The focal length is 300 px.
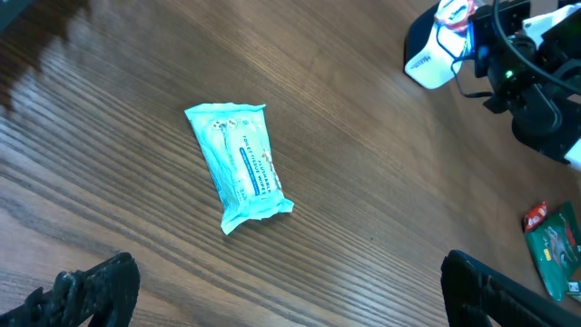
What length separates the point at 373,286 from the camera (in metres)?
0.365

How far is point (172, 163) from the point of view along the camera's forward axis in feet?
0.904

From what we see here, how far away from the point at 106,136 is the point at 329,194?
24.2cm

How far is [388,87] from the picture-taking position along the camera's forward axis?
49.0 cm

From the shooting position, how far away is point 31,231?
21.1cm

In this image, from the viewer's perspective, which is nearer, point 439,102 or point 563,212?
point 439,102

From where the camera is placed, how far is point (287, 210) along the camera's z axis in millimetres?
299

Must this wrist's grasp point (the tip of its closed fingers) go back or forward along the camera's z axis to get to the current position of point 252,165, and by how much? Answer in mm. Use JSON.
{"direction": "forward", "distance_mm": 182}

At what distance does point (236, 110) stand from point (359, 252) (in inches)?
8.97

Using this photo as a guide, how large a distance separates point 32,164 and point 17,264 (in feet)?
0.236

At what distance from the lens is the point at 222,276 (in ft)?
0.898

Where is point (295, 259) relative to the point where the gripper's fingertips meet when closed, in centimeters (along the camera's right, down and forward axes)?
(0.6, 6.9, 22.3)

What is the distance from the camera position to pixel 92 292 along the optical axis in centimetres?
7.2

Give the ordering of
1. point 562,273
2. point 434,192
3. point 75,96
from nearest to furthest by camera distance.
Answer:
1. point 75,96
2. point 434,192
3. point 562,273

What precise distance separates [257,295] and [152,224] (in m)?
0.119

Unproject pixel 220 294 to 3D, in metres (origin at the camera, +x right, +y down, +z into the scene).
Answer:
(-0.065, 0.119, 0.269)

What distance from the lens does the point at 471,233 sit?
51.2 centimetres

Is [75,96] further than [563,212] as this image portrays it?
No

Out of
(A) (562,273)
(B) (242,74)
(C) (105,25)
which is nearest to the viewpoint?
(C) (105,25)

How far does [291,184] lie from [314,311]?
13.8 centimetres

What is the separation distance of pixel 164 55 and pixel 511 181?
0.724 metres

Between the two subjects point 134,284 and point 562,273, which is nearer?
point 134,284

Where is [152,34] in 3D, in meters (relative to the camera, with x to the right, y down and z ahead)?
(-0.141, -0.133, 0.297)

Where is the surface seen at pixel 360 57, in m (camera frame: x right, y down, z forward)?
(0.111, -0.171, 0.470)

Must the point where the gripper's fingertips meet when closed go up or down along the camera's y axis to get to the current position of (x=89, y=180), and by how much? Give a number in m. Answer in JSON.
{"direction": "up", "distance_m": 0.021}

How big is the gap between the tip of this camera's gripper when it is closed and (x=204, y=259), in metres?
0.198

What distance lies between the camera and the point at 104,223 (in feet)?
0.774
